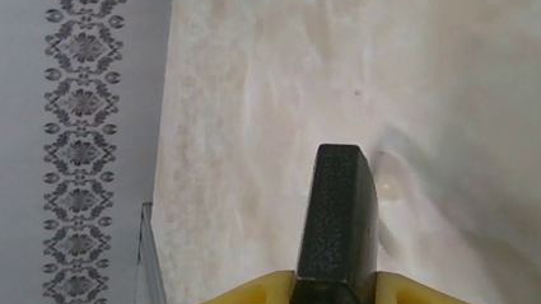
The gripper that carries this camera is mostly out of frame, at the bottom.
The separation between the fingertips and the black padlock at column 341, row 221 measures 2 centimetres.
